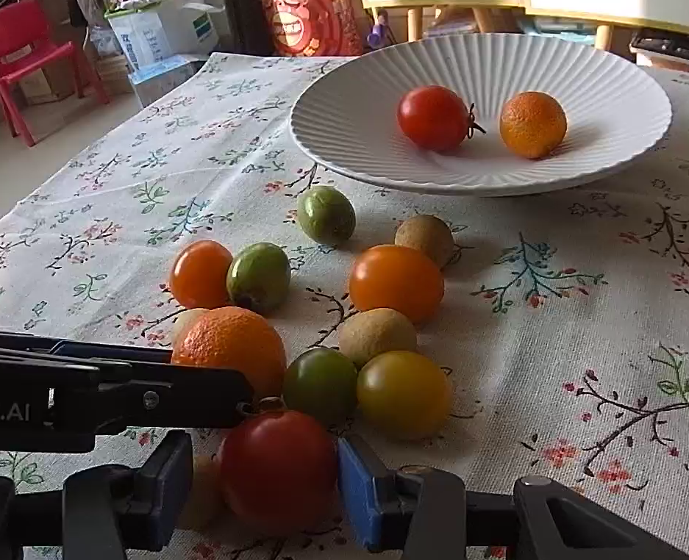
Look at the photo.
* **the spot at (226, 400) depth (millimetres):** 139
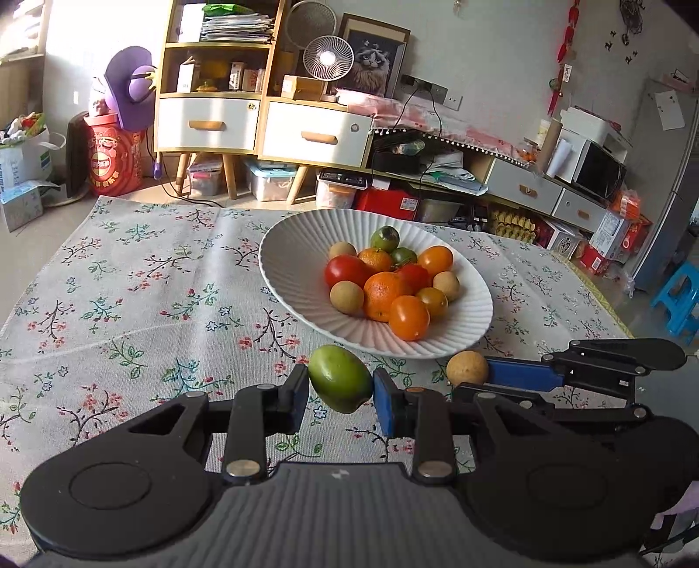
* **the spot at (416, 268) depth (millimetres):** 282
